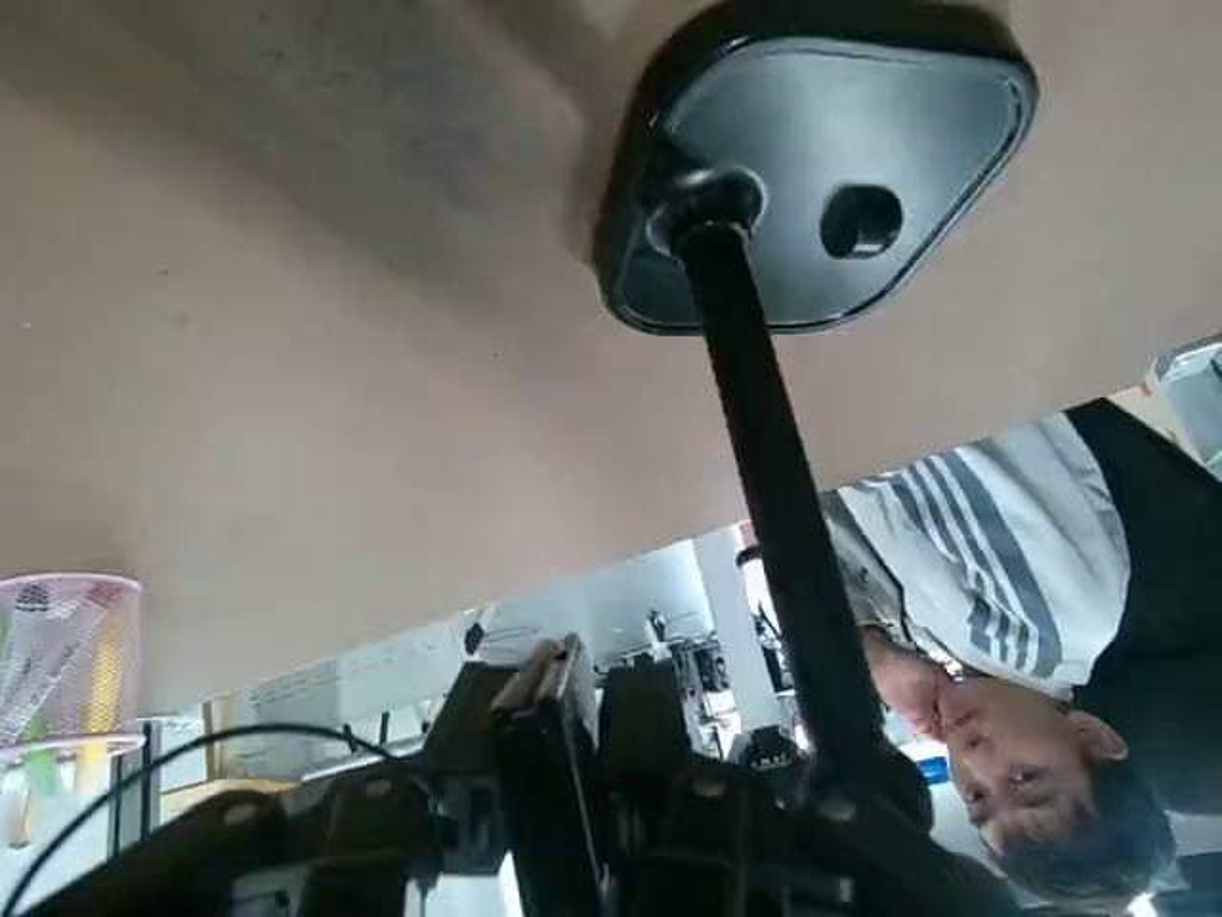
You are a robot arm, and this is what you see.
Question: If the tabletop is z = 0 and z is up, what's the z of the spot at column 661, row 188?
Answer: about 0.018 m

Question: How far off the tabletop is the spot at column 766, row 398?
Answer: about 0.084 m

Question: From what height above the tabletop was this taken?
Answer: about 0.167 m

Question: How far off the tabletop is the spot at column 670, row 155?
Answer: about 0.017 m

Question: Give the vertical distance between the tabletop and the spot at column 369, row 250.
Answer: about 0.000 m

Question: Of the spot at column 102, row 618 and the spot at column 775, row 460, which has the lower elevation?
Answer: the spot at column 102, row 618

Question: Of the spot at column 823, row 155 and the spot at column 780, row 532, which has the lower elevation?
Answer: the spot at column 823, row 155

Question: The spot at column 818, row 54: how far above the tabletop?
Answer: about 0.016 m

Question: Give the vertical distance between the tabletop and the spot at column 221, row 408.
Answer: about 0.000 m

